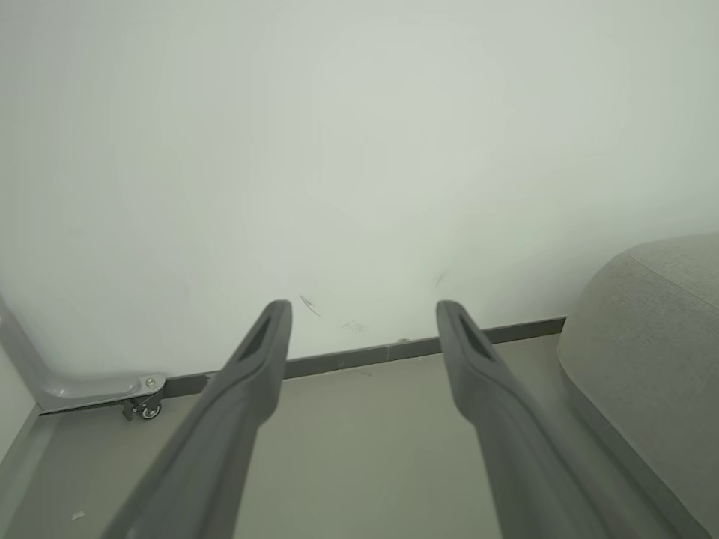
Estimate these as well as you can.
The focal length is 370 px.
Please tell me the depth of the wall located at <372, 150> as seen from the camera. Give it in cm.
Looks like 58.9 cm.
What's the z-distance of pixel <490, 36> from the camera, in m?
Close to 0.534 m.
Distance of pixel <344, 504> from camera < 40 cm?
no
